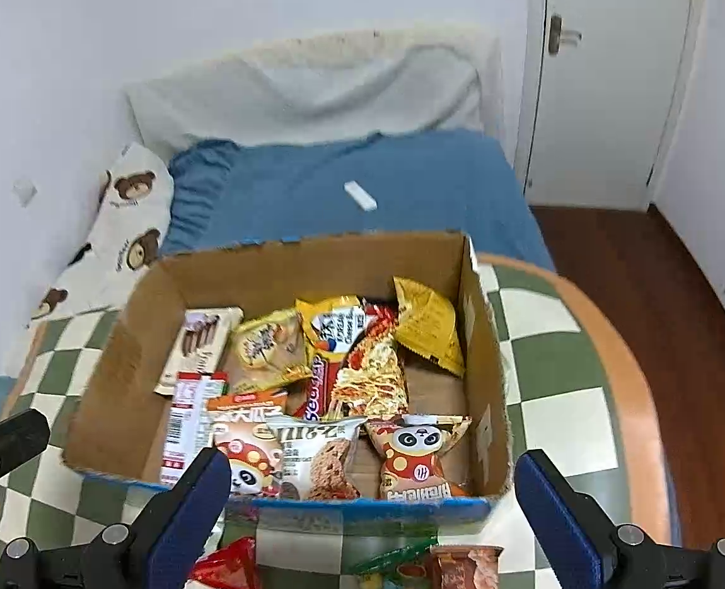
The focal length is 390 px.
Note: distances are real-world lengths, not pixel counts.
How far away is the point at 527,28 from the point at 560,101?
0.375 m

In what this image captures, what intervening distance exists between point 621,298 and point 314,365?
1.551m

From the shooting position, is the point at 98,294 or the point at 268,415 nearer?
the point at 268,415

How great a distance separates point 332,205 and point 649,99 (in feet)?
5.227

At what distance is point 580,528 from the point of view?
0.064m

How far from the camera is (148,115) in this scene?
54.13 inches

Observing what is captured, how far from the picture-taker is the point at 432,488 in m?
0.239

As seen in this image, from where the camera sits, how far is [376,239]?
364 mm

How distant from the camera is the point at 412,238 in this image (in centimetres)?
36.1

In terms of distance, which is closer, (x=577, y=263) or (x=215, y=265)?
(x=215, y=265)

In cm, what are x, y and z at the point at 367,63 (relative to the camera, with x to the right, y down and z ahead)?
(1.6, -88.0, 129.2)

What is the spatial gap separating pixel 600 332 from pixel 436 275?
0.183 metres

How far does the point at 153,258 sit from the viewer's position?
1.101 meters

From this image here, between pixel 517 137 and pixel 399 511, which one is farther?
pixel 517 137

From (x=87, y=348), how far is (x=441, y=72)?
142.7 centimetres

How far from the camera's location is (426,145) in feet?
4.496

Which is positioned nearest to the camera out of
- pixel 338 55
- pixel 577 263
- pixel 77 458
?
pixel 77 458

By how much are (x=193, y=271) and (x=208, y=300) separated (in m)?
0.043

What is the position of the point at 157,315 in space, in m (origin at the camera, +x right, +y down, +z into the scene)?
(-0.225, 0.018, 0.386)

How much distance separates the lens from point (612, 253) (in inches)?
61.94

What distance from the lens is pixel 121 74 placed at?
1.239m

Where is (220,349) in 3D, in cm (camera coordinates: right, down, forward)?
(-14.8, 5.4, 38.4)

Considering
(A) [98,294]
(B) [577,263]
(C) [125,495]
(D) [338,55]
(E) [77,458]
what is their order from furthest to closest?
(B) [577,263] > (D) [338,55] > (A) [98,294] > (C) [125,495] > (E) [77,458]
